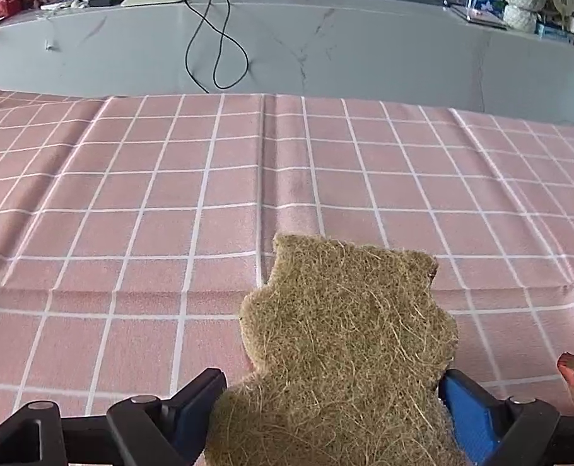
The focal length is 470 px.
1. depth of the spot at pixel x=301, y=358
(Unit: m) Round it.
0.13 m.
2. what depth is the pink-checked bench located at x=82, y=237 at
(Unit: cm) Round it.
28 cm.
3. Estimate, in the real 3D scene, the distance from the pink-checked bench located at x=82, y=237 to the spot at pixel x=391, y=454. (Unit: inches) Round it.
9 in.
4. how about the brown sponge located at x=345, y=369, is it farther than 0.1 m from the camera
Yes.
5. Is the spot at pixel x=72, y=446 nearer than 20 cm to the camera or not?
Yes.
